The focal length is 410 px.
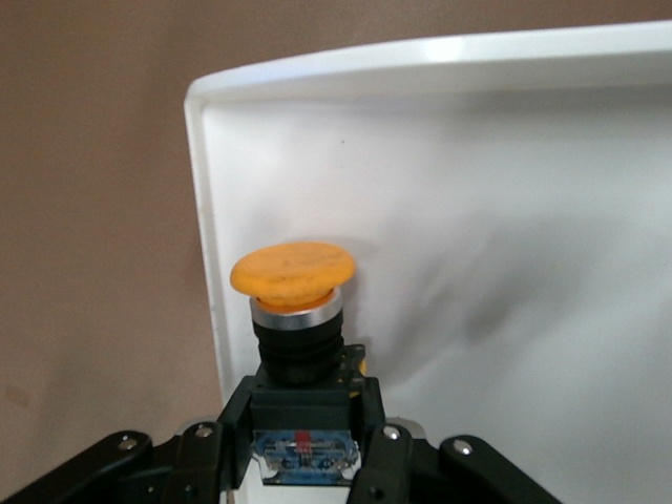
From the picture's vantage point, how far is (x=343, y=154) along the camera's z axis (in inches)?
5.46

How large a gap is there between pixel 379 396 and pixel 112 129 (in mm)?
365

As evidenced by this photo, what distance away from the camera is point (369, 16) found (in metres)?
0.320

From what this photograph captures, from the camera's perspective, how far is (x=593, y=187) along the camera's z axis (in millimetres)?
137

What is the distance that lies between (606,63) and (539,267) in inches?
2.97

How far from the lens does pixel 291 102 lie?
5.24 inches

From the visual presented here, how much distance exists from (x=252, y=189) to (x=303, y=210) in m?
0.020

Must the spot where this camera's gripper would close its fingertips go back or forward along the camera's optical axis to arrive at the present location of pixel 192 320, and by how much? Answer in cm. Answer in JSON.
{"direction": "forward", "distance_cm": 26.3}

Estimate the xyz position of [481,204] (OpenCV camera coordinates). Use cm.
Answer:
(5.0, -1.7, 14.2)

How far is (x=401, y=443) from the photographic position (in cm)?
11.1

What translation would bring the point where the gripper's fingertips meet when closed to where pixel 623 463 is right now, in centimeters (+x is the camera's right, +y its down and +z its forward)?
(13.3, 3.0, 0.9)

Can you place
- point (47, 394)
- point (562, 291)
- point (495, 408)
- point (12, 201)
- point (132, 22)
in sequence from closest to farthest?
1. point (562, 291)
2. point (495, 408)
3. point (132, 22)
4. point (12, 201)
5. point (47, 394)

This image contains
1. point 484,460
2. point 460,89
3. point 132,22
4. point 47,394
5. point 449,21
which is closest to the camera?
point 484,460

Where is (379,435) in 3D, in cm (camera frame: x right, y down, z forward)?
(1.2, 5.1, 11.5)

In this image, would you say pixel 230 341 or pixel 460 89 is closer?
pixel 460 89

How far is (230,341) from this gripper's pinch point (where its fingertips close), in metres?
0.041

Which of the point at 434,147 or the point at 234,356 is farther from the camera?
the point at 234,356

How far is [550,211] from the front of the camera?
141 millimetres

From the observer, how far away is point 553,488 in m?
0.183

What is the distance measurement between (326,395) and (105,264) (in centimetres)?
37.6

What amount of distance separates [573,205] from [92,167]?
41.1 centimetres

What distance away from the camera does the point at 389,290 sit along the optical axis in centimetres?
15.6

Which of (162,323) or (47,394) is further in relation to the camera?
(47,394)

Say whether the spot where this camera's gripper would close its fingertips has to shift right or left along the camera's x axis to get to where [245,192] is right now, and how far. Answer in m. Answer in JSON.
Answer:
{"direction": "left", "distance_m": 0.023}

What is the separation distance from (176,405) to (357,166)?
427mm

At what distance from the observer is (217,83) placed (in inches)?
4.63

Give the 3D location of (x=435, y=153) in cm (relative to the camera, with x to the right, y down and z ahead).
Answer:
(3.3, -3.4, 13.8)
